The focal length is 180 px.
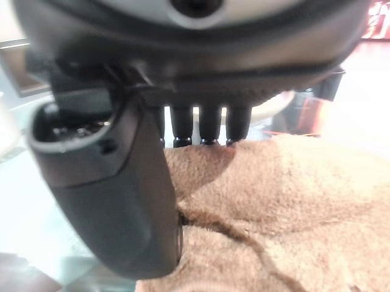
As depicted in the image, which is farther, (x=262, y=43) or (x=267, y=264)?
(x=267, y=264)

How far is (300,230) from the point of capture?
0.274 ft

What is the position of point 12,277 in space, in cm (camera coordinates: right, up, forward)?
(-13.8, -9.5, 13.4)

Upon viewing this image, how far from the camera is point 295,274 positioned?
0.076 metres

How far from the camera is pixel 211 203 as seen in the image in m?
0.083

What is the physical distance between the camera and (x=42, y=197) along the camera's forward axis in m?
0.197

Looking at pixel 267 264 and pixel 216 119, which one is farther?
pixel 216 119

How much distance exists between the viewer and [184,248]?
0.275ft

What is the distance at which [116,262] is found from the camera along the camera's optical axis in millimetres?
66

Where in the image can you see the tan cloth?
[286, 212]

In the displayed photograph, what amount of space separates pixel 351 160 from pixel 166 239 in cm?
10.4

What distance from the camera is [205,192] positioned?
84 mm

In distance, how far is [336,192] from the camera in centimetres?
8.7

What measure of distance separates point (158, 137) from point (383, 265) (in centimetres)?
11.2

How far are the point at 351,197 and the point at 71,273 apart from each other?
0.604 feet

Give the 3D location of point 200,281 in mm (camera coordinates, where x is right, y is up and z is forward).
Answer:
(2, -55, 78)

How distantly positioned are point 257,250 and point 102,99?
0.083 meters

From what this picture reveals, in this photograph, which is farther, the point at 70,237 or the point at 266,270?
the point at 70,237
